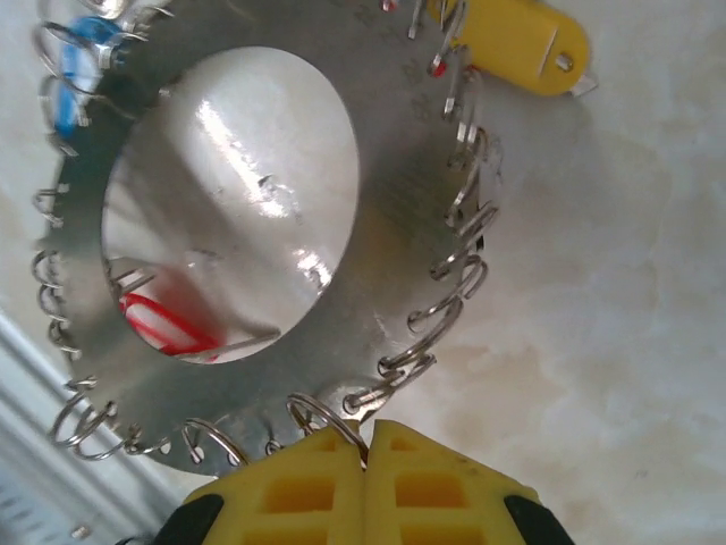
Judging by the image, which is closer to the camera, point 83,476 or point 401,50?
point 401,50

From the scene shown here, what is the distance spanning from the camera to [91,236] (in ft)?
0.49

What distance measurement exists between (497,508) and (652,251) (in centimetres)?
12.6

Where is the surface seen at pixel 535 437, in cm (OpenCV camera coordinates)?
(7.4, 6.8, 18.9)

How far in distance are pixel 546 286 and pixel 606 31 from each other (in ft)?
0.27

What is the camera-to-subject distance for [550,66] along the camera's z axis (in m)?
0.12

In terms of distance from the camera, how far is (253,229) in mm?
167

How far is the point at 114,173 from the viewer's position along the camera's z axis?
15.6 centimetres

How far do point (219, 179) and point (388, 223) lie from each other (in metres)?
0.09

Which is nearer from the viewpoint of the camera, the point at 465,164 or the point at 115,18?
the point at 465,164

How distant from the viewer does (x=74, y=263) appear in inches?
5.77

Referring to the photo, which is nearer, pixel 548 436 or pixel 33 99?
pixel 33 99

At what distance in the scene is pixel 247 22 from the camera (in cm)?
12.5

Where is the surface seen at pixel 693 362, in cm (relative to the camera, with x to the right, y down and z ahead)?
(12.3, 3.2, 16.4)

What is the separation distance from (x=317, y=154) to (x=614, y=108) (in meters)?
0.09

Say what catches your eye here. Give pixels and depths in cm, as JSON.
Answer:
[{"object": "blue tag", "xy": [69, 85], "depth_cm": 14.7}, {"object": "yellow-tagged key", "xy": [522, 40], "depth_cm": 12.2}]

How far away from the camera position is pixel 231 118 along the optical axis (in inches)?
5.93

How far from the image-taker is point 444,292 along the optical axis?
10.0 cm
